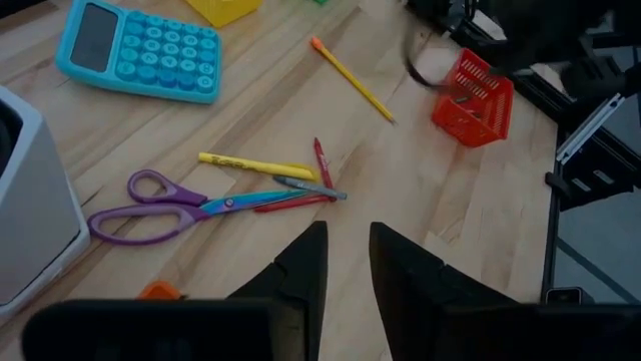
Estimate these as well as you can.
Along the approach vector, what's the offset from the TCP to the yellow crayon at (256, 165), in mm? Just the number.
Answer:
253
How far forward is the pencil at (353, 79), measured from the fingertips along where the gripper points, in mm? Just the number.
Answer:
418
gripper cam: up or down to line up with the pencil at (353, 79)?
Answer:
up
Where does the yellow crayon at (256, 165) sit laterally compared with the fingertips, in mm?
Answer:
85 left
Work out how far left or right the pencil at (353, 79) is from the claw. Give it in mm.
Answer:
34 right
